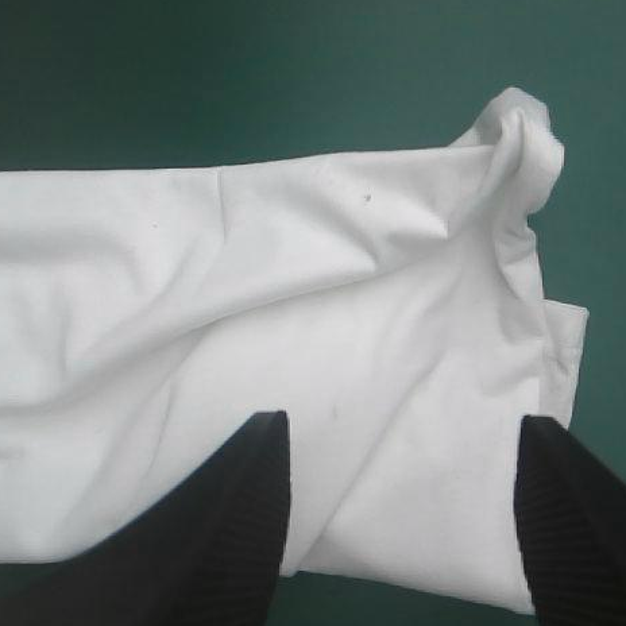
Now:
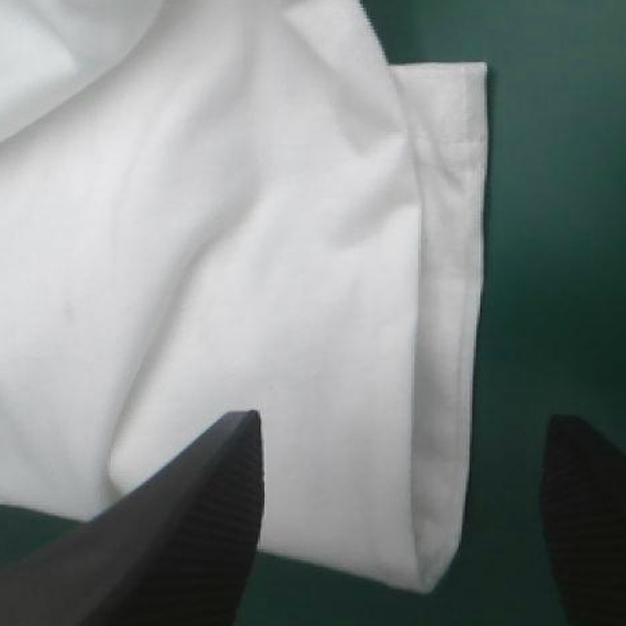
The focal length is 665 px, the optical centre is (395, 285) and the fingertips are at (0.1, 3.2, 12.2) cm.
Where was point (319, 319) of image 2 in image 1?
[475, 439]
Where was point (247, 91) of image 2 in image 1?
[453, 297]
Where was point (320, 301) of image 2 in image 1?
[477, 428]
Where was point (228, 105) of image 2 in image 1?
[442, 304]
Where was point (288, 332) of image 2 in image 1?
[456, 445]
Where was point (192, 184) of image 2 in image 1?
[422, 346]
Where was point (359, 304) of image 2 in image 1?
[502, 432]
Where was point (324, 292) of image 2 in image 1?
[480, 422]
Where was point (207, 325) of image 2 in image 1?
[411, 434]
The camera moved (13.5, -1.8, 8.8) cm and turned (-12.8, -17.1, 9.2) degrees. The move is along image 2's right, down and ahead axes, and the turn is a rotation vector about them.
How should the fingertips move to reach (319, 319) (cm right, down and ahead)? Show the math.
Match in image 1: (475, 439)
Lens distortion: small
With the camera's turn undone = (475, 439) rotated by (12.8, 17.1, -9.2) degrees = (699, 262)
Parallax in x = 699 - 319 = 380 px
Pixels from centre = 699 - 395 = 304 px
Depth = (focal length · move right - pixels from centre · move ahead) / parallax = (665 · 13.5 - 304 · 8.8) / 380 = (8977.5 - 2675.2) / 380 = 6302.3 / 380 = 16.6 cm
Right of the camera = (x - centre x) · depth / focal length = (319 - 395) · 16.6 / 665 = -1.9 cm
Down from the camera = (y - centre y) · depth / focal length = (319 - 285) · 16.6 / 665 = 0.8 cm
Offset = (right, down, depth) - fingertips = (-1.9, 0.8, 16.6) - (0.1, 3.2, 12.2) = (-2.0, -2.4, 4.4) cm
Would closing now pinch that exact spot? no
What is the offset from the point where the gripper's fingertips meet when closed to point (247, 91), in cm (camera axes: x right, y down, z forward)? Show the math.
Match in image 1: (453, 297)
Lens distortion: small
With the camera's turn undone = (453, 297) rotated by (12.8, 17.1, -9.2) degrees = (657, 113)
Parallax in x = 657 - 247 = 410 px
Pixels from centre = 657 - 395 = 262 px
Depth = (focal length · move right - pixels from centre · move ahead) / parallax = (665 · 13.5 - 262 · 8.8) / 410 = (8977.5 - 2305.6) / 410 = 6671.9 / 410 = 16.3 cm
Right of the camera = (x - centre x) · depth / focal length = (247 - 395) · 16.3 / 665 = -3.6 cm
Down from the camera = (y - centre y) · depth / focal length = (91 - 285) · 16.3 / 665 = -4.8 cm
Offset = (right, down, depth) - fingertips = (-3.6, -4.8, 16.3) - (0.1, 3.2, 12.2) = (-3.7, -8.0, 4.1) cm
Would closing now pinch that exact spot? no
